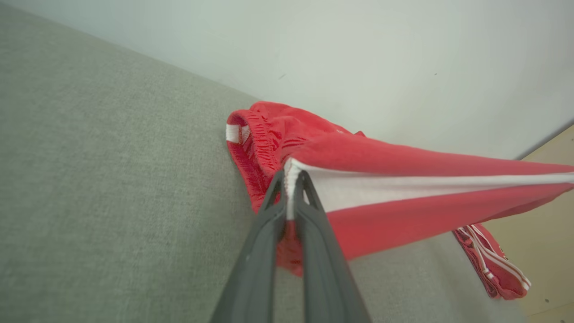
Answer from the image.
the point at 158,247 camera distance (cm)	13.8
the point at 87,210 depth value (cm)	12.8
depth to the point at 239,171 (cm)	21.6
the point at 239,171 / the point at 300,68 distance (cm)	39.0
